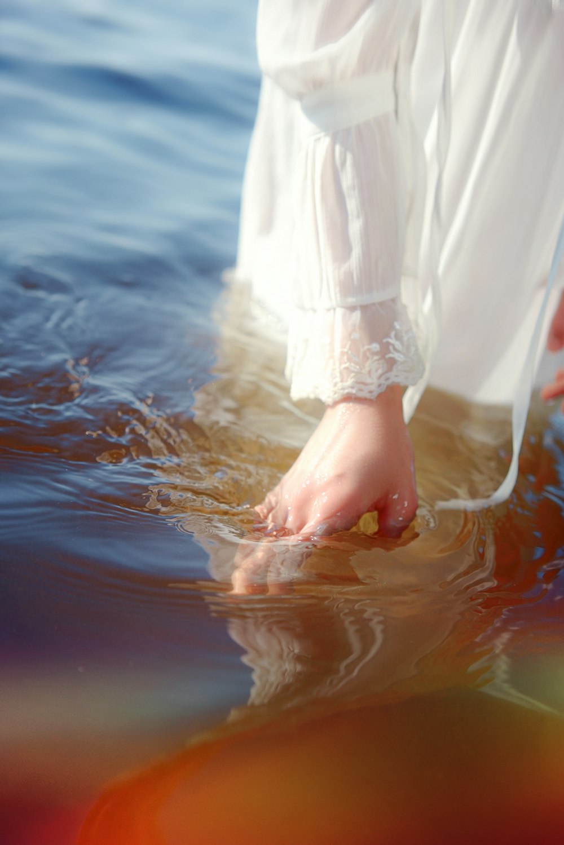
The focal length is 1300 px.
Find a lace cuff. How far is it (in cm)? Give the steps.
Pixel: (352, 350)
Edge pixels: (287, 362), (416, 340)
Size in the image = √((416 - 287)² + (362 - 340)²) = 131 px
Real size ≈ 10.0 cm
Distance from the camera = focal length × real size / size in the image = 1300 × 10.0 / 131 = 99.2 cm
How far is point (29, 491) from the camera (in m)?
0.992
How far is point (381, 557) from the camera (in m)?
0.964
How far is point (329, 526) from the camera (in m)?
0.956
